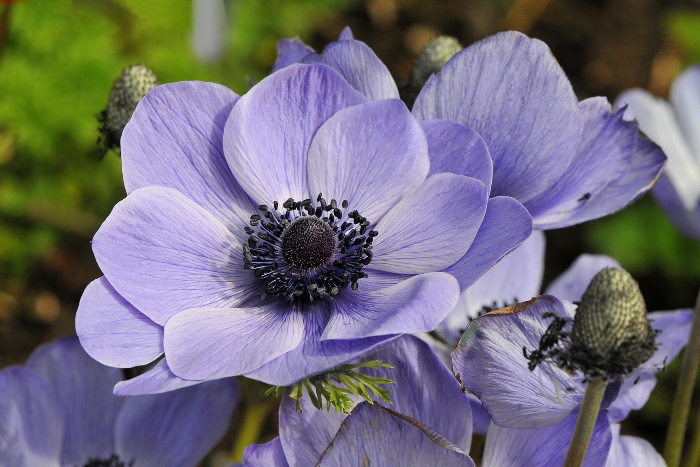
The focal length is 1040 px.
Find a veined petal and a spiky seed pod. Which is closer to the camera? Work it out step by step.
Veined petal: at (510, 109), depth ≈ 20.1 cm
Spiky seed pod: at (611, 326), depth ≈ 15.7 cm
Comparison: 15.7 < 20.1
Answer: spiky seed pod
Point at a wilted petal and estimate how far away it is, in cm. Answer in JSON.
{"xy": [510, 368], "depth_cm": 18.2}
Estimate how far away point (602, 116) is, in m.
0.21
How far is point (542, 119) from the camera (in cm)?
19.9
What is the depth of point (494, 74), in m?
0.20
